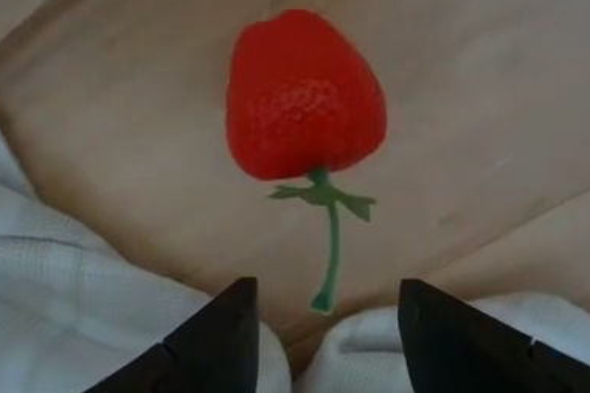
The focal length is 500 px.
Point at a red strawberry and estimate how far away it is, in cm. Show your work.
Pixel: (305, 98)
Opposite edges: (267, 181), (385, 118)
Apparent size = √((385 - 267)² + (181 - 118)²) = 134 px
Actual size ≈ 3.2 cm
Distance = focal length × actual size / apparent size = 500 × 3.2 / 134 = 11.9 cm
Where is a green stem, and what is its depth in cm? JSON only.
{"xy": [334, 247], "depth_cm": 17.1}
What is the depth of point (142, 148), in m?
0.15
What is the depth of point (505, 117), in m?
0.15
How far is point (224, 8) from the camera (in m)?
0.13
